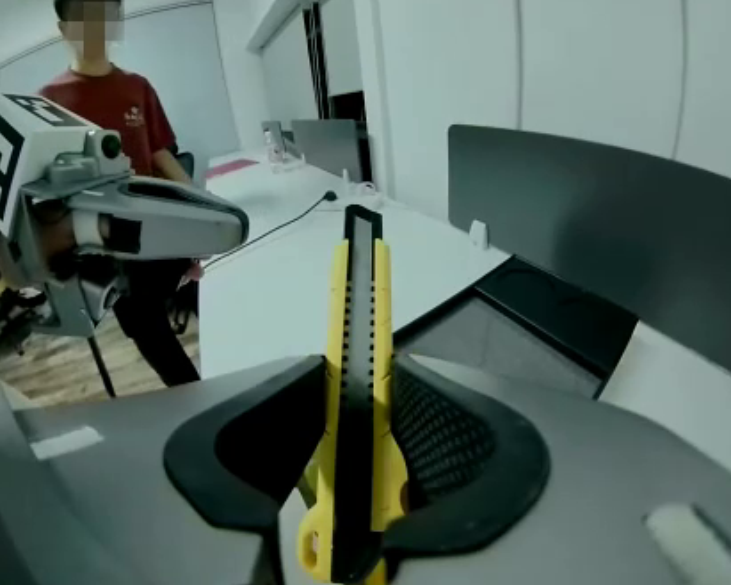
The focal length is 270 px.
Next: depth of point x=271, y=66 minus depth of point x=303, y=52.
About 0.50 m further away.
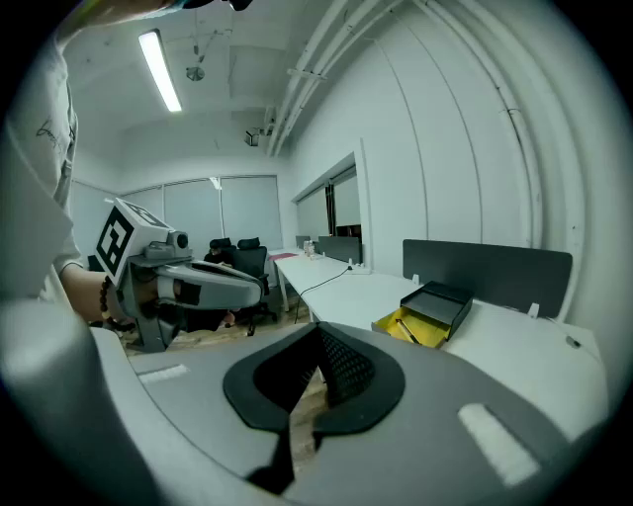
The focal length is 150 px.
Next: depth of point x=221, y=206 minus depth of point x=331, y=288.
About 1.69 m further away.
